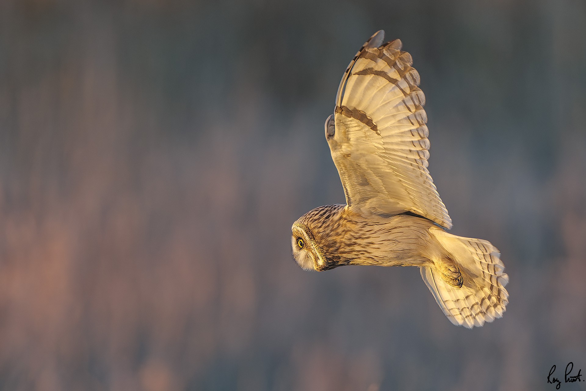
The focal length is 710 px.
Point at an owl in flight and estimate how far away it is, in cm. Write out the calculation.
Position in the image: (394, 192)
Opposite edges: (347, 68), (455, 323)
Span in pixels = sqrt((455 - 347)^2 + (323 - 68)^2) = 277 px
Actual span: about 43.0 cm
Depth = focal length * actual span / span in pixels = 710 * 43.0 / 277 = 110.2 cm
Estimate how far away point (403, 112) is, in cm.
99.0
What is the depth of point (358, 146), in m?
1.030
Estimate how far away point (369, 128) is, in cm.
100.7
